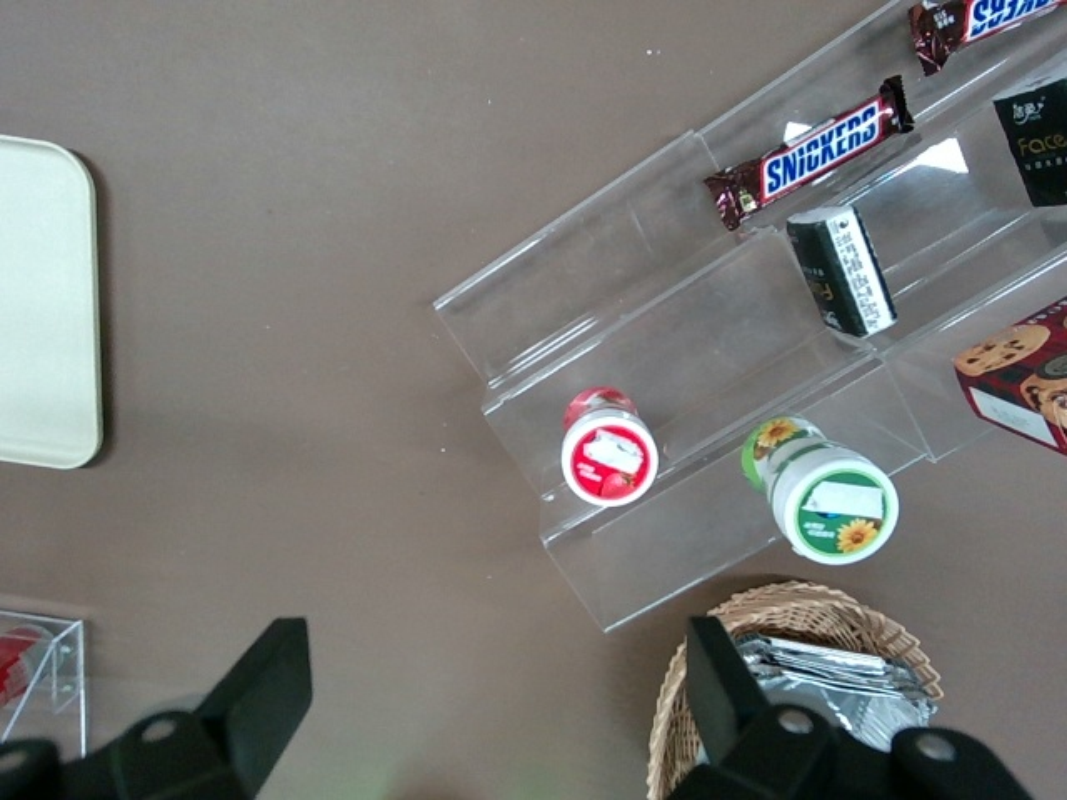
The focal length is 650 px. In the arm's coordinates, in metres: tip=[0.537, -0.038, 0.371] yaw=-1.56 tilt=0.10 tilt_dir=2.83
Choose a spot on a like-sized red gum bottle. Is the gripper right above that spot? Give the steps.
Like-sized red gum bottle: pixel (609, 450)
Going straight down, the gripper lands at: (542, 380)
Error right in the picture ≈ 0.040 m
Error up in the picture ≈ -0.021 m
Picture right, in the arm's axes = (cos(yaw), sin(yaw)) = (cos(-1.56), sin(-1.56)) = (0.011, -1.000)
Picture up, in the arm's axes = (-sin(yaw), cos(yaw)) = (1.000, 0.011)
Move = error right × picture right + error up × picture up = 0.040 × (0.011, -1.000) + (-0.021) × (1.000, 0.011) = (-0.021, -0.040) m
New position = tip + move = (0.537, -0.038) + (-0.021, -0.040) = (0.516, -0.078) m
Distance to move = √((-0.021)² + (-0.040)²) = 0.045 m
Lined up (within 0.02 m)? 0.045 ≥ 0.02, so no
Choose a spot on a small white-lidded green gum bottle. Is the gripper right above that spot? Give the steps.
Small white-lidded green gum bottle: pixel (829, 497)
Going straight down, the gripper lands at: (542, 380)
Error right in the picture ≈ 0.138 m
Error up in the picture ≈ -0.026 m
Picture right, in the arm's axes = (cos(yaw), sin(yaw)) = (cos(-1.56), sin(-1.56)) = (0.011, -1.000)
Picture up, in the arm's axes = (-sin(yaw), cos(yaw)) = (1.000, 0.011)
Move = error right × picture right + error up × picture up = 0.138 × (0.011, -1.000) + (-0.026) × (1.000, 0.011) = (-0.024, -0.138) m
New position = tip + move = (0.537, -0.038) + (-0.024, -0.138) = (0.513, -0.176) m
Distance to move = √((-0.024)² + (-0.138)²) = 0.140 m
Lined up (within 0.02 m)? 0.140 ≥ 0.02, so no
